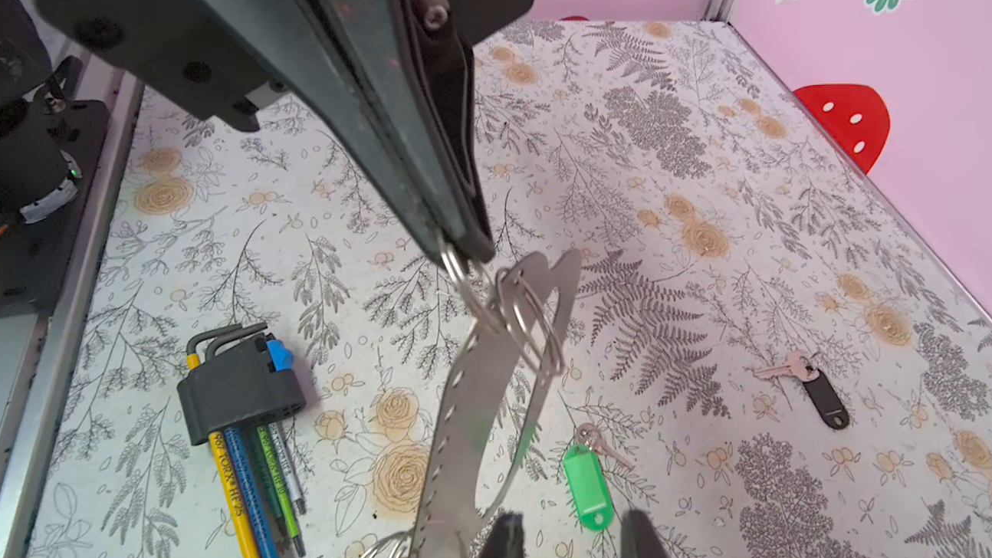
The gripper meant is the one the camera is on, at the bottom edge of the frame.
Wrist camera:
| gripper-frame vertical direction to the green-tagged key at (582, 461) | Down |
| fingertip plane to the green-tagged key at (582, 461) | 18 centimetres |
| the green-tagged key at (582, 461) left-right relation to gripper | Right |
